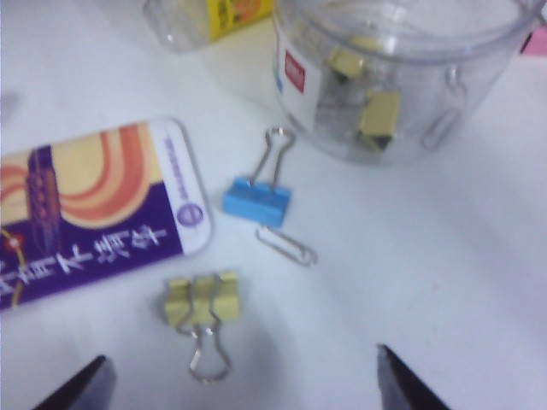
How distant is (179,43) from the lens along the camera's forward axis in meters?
0.198

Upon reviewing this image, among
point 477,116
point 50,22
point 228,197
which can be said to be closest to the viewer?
point 228,197

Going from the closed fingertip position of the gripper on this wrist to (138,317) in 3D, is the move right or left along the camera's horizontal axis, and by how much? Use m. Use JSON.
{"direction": "left", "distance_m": 0.044}

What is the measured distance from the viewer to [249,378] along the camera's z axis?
0.138 metres

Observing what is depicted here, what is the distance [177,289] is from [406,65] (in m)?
0.112

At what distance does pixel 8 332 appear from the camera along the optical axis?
0.142 meters

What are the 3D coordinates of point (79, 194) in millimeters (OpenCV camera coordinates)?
(-84, -5, 162)

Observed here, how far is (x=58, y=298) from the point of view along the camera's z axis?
14.8 centimetres

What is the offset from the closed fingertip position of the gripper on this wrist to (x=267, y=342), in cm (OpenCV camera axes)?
(0.5, 1.2, 4.9)

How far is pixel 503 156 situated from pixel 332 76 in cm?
9.7

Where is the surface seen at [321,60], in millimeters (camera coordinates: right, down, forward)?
(15, -52, 138)

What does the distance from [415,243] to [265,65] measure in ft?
0.383

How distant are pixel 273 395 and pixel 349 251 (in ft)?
0.200

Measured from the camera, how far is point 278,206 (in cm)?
15.7

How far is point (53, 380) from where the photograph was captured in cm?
13.6

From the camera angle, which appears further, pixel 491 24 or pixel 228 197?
pixel 491 24

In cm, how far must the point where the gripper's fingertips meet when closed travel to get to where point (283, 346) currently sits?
5.1

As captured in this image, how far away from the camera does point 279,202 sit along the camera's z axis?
15.9 centimetres

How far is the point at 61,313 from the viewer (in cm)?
14.6

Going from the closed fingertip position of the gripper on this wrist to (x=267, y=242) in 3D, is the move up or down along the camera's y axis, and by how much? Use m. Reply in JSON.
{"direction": "up", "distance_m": 0.023}

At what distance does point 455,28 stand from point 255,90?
0.119m

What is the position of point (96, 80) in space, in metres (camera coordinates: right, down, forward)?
(-0.092, -0.063, 0.195)

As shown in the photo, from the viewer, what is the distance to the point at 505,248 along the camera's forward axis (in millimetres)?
162

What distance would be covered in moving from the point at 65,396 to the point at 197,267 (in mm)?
78

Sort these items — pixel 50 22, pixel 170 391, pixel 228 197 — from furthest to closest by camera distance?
pixel 50 22 > pixel 228 197 > pixel 170 391

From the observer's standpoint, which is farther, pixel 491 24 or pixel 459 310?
pixel 491 24
